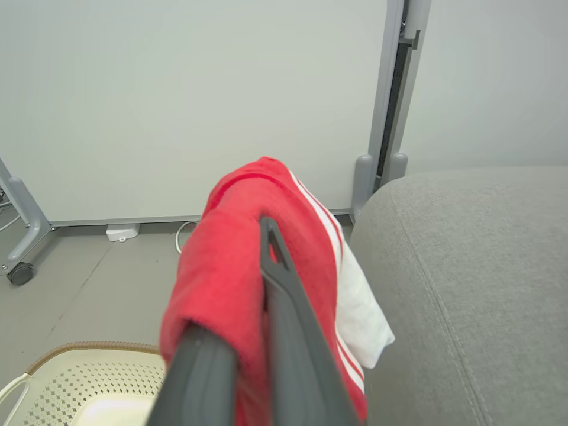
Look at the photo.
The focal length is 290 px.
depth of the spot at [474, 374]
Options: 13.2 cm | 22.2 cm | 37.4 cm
22.2 cm
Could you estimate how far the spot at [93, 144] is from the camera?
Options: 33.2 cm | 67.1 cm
67.1 cm
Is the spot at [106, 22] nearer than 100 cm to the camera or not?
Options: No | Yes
Yes
